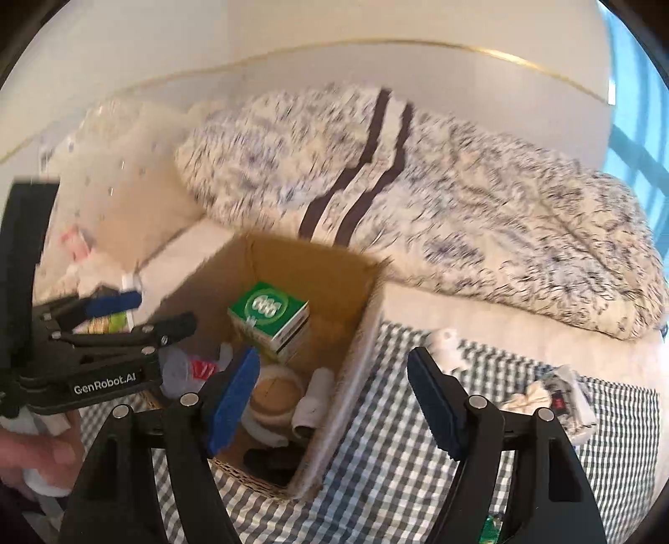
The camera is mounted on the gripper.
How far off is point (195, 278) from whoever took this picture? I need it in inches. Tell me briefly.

The distance between the lens and point (195, 278) is 11.9 inches.

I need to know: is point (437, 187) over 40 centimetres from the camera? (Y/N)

Y

